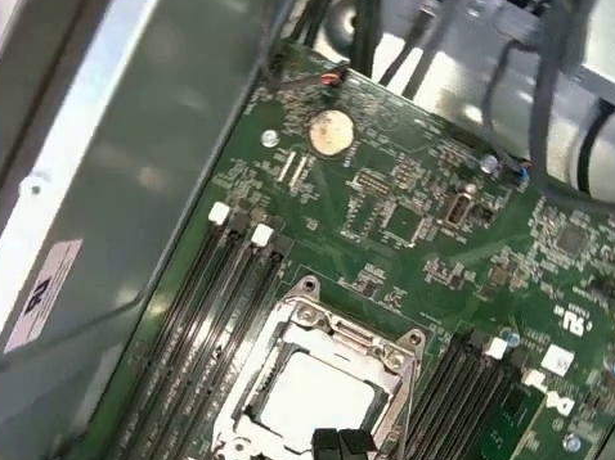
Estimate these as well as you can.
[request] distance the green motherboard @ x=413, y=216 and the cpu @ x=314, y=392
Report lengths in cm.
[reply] 9.4 centimetres
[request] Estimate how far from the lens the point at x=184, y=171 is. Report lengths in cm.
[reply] 20.2 centimetres
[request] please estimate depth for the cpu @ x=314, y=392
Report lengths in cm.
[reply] 23.3 centimetres
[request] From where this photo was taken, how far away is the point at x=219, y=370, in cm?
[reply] 24.0 centimetres
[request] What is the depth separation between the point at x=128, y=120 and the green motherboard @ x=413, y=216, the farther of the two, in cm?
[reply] 11.2 centimetres
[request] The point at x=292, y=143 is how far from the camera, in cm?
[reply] 23.9 centimetres
